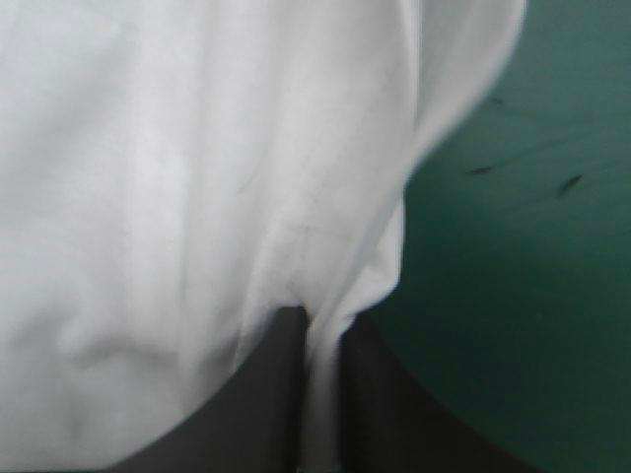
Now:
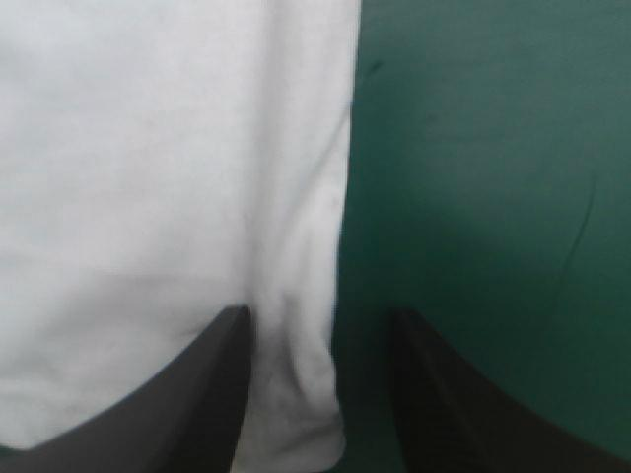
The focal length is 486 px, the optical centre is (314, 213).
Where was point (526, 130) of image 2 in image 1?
out of view
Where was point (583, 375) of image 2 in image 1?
out of view
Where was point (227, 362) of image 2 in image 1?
on the gripper
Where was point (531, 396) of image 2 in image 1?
out of view
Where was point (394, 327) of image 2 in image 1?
on the gripper
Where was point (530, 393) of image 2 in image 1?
out of view
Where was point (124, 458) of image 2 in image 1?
on the gripper
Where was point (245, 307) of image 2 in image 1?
on the gripper
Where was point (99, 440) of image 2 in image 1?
on the gripper
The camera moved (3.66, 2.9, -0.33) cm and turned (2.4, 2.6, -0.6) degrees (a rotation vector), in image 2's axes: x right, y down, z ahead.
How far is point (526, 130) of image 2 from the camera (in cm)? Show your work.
Match in image 1: out of view, so can't triangulate
Estimated depth ~ 10.8 cm
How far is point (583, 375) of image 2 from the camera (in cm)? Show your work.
Match in image 1: out of view, so can't triangulate
Estimated depth ~ 12.2 cm
